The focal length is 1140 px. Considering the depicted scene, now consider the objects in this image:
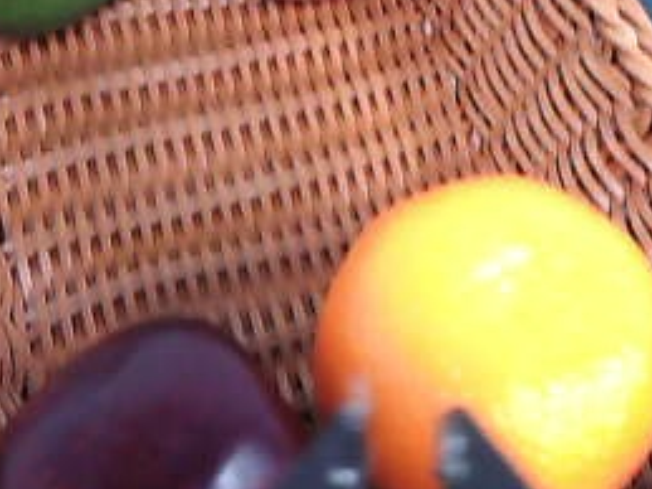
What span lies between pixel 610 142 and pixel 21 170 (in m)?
0.15

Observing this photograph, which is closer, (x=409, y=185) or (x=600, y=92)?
(x=600, y=92)

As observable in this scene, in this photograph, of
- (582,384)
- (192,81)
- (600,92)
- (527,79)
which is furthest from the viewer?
(192,81)

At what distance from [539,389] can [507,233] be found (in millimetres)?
34

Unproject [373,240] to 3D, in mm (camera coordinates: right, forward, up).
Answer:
(10, 245, 1)

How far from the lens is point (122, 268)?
0.30m

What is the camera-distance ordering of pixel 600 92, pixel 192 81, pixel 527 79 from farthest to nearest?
pixel 192 81 > pixel 527 79 > pixel 600 92

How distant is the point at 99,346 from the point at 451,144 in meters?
0.13

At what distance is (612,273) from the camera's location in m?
0.23

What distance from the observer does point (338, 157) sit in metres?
0.31

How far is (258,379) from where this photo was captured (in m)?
0.23

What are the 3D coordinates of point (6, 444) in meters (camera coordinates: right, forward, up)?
(-0.059, 0.222, -0.037)

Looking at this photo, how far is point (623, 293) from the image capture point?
22.8 centimetres

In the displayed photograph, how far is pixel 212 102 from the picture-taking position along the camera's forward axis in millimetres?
322

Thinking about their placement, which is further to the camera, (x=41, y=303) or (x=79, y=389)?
(x=41, y=303)

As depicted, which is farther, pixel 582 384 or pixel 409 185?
pixel 409 185

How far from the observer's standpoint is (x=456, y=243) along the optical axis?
0.770 ft

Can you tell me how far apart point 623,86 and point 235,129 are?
10.8 cm

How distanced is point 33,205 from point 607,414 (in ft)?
0.53

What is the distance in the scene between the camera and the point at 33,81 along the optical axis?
325 millimetres

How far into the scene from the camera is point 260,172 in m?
0.31

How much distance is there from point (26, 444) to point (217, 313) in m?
0.08

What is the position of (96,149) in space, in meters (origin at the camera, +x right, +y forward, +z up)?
(-0.062, 0.313, 0.026)
